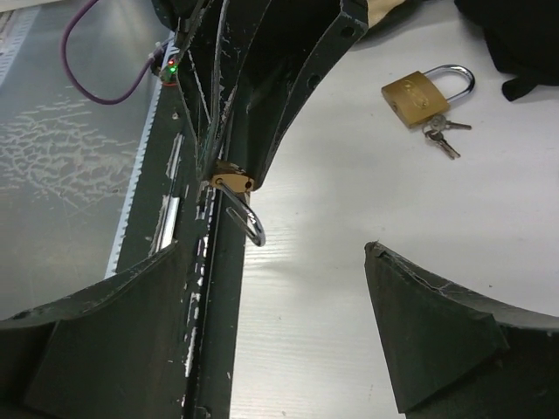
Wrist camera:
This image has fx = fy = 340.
> Can you confirm the padlock lies to the right of the end effector?
[A] No
[B] Yes
[B]
> How far forward must the end effector still travel before its fingertips draw level with the shackle?
[A] 620mm
[B] 313mm
[B]
> how much left or right till im lined up with the shackle
[A] right 218mm
[B] left 218mm
[A]
> For alignment with the key @ (435, 135), is a left correction of the hand required?
[A] Yes
[B] No
[B]
> How far should I advance the hand so its fingertips are level with the padlock?
[A] 136mm
[B] 272mm
[C] 68mm
[D] 34mm
[B]
